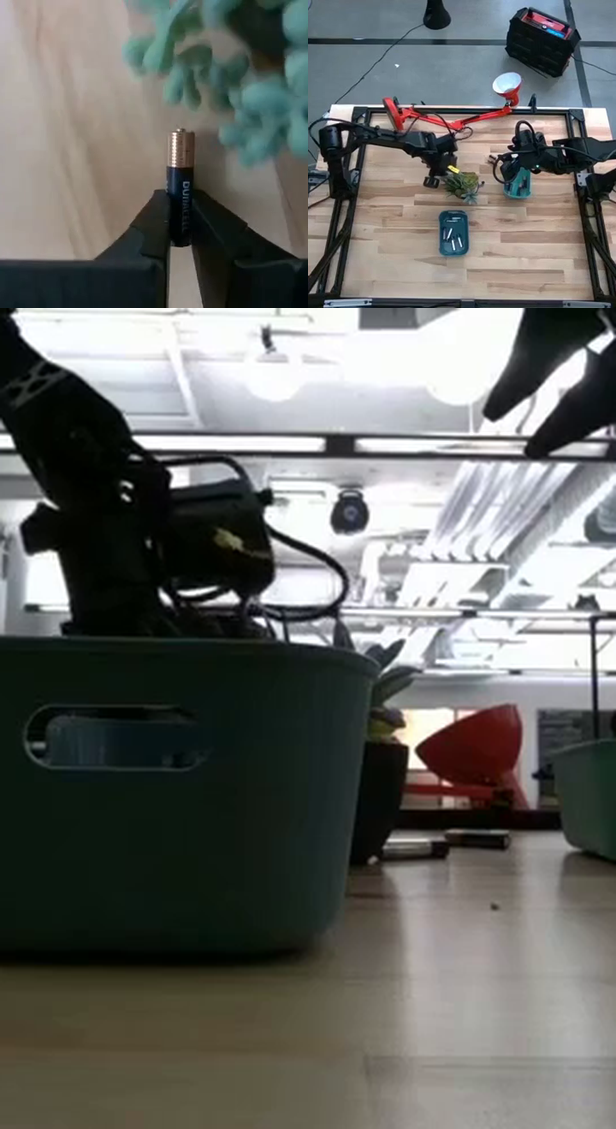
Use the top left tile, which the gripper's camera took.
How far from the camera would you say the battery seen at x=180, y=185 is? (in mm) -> Estimated at 98 mm.
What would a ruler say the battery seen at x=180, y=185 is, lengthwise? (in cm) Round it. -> About 4 cm.
